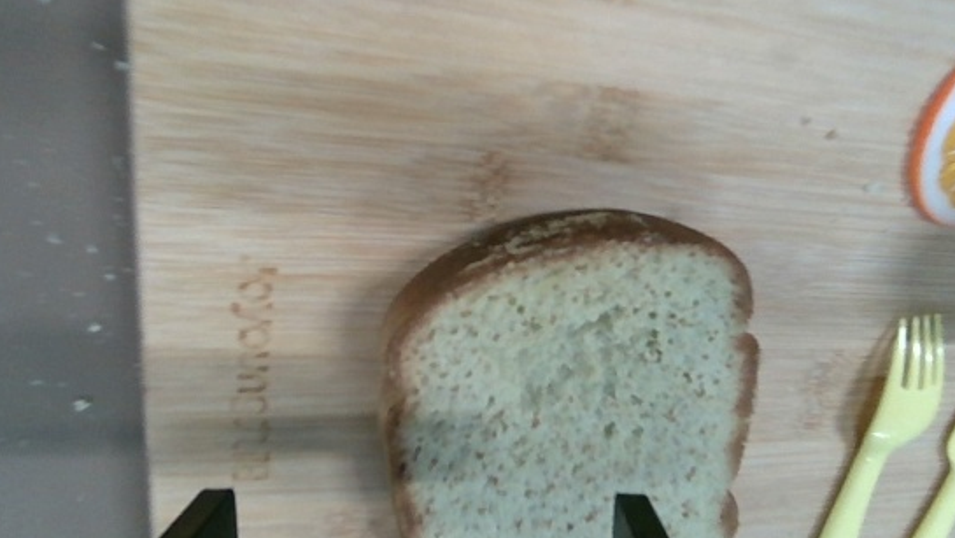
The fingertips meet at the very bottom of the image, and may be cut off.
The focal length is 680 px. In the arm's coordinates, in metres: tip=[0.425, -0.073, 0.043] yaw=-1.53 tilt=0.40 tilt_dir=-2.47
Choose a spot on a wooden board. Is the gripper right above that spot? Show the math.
Wooden board: at (388, 65)
Spot straight below the gripper: (416, 459)
Error right in the image ≈ 0.000 m
Error up in the image ≈ 0.100 m
Image right, in the arm's axes = (cos(yaw), sin(yaw)) = (cos(-1.53), sin(-1.53)) = (0.041, -0.999)
Image up, in the arm's axes = (-sin(yaw), cos(yaw)) = (0.999, 0.041)
Move = error right * image right + error up * image up = 0.000 * (0.041, -0.999) + 0.100 * (0.999, 0.041) = (0.100, 0.004) m
Target = tip + move = (0.425, -0.073) + (0.100, 0.004) = (0.525, -0.069) m
Length of the move = sqrt(0.100^2 + 0.004^2) = 0.100 m
Lined up (within 0.02 m)? 0.100 >= 0.02, so no
